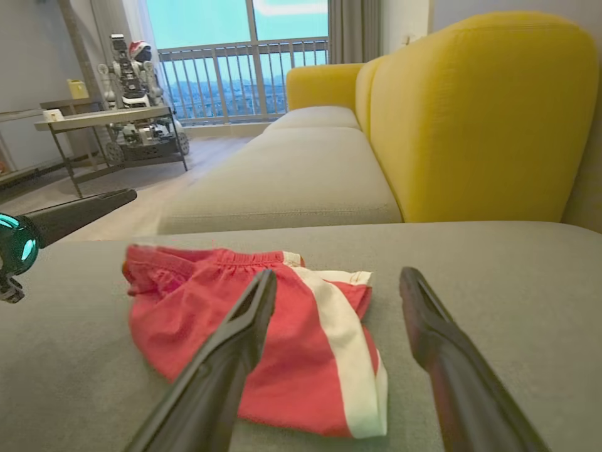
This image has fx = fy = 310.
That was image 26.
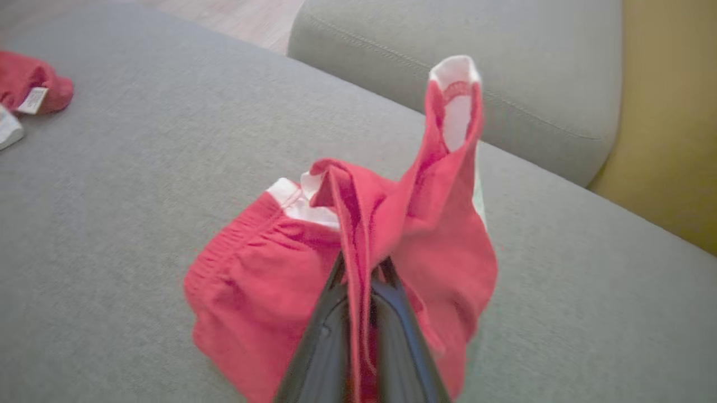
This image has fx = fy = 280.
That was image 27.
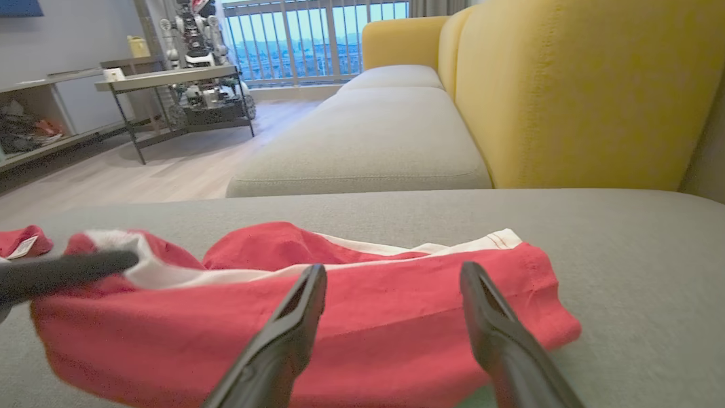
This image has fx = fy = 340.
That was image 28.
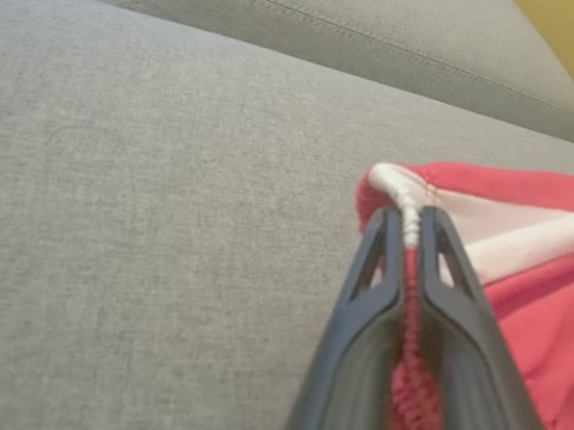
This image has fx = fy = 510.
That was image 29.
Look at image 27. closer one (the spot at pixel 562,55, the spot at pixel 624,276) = the spot at pixel 624,276
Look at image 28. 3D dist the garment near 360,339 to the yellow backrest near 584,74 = 0.54 meters
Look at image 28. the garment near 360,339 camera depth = 0.18 meters
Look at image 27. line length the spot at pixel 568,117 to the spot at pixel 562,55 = 0.10 meters
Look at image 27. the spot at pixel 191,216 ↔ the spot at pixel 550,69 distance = 0.49 meters
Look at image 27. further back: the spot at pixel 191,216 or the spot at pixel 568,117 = the spot at pixel 568,117
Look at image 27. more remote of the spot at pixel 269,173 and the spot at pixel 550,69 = the spot at pixel 550,69
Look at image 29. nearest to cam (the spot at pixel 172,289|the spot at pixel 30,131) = the spot at pixel 172,289
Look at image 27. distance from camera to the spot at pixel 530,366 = 0.19 meters
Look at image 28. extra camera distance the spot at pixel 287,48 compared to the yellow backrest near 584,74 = 3.50 meters
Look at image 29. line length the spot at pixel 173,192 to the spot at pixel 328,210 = 0.06 meters
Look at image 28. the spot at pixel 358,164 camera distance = 0.70 meters
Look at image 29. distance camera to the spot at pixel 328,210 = 0.21 meters
